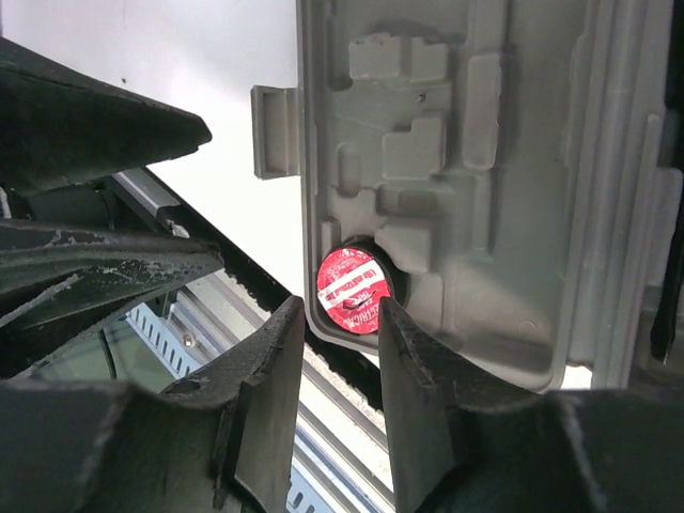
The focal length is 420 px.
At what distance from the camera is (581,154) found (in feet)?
0.438

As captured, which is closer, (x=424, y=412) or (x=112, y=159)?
(x=424, y=412)

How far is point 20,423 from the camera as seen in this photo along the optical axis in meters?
0.032

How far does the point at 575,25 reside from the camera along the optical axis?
0.459 feet

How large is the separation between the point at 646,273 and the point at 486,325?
0.216 ft

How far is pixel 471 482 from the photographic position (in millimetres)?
50

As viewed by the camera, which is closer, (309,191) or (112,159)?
(112,159)

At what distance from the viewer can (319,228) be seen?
0.211 metres

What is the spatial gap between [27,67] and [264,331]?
109 millimetres

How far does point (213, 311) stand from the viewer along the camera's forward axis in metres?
0.306

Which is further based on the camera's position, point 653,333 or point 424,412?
point 653,333

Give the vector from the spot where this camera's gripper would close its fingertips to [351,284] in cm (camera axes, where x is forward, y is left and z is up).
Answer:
(5.0, -0.5, 0.3)

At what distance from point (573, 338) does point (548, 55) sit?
10.1 cm

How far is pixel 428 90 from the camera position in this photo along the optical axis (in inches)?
6.76

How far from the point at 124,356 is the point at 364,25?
0.364 m

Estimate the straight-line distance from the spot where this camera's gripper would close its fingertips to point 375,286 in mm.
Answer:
46

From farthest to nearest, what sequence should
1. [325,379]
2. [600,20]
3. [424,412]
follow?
1. [325,379]
2. [600,20]
3. [424,412]

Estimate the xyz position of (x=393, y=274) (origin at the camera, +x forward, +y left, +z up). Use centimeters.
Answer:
(19.0, -2.2, -0.8)

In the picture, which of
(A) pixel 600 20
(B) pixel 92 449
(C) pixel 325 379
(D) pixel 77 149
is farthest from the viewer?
(C) pixel 325 379

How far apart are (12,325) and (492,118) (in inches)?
6.84

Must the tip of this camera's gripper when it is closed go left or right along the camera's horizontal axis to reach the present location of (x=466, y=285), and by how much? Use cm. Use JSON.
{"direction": "right", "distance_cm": 5.5}

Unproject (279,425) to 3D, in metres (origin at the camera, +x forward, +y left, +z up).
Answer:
(0.082, 0.013, -0.033)

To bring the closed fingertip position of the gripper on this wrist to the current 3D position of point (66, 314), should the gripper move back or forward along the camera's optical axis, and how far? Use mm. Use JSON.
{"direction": "back", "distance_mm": 18}

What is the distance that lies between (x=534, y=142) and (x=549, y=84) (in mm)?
20

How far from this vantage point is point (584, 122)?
134mm

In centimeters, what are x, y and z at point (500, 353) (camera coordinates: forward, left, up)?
(17.1, -6.4, -4.0)

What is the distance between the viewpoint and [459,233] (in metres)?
0.181
